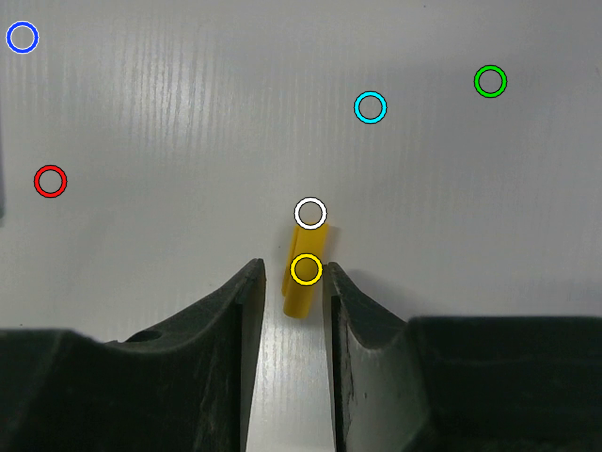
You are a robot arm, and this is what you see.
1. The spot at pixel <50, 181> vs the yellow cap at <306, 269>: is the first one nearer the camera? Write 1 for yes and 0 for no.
0
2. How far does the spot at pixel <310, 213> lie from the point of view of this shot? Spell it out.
Sixteen centimetres.
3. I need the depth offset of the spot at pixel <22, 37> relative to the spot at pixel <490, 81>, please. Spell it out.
Three centimetres.
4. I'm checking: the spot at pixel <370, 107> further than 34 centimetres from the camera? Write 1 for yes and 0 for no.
0
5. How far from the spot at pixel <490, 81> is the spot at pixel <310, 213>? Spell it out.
Nine centimetres.
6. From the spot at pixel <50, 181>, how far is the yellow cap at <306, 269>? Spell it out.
Thirteen centimetres.
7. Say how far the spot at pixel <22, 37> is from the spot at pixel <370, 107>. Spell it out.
Seventeen centimetres.
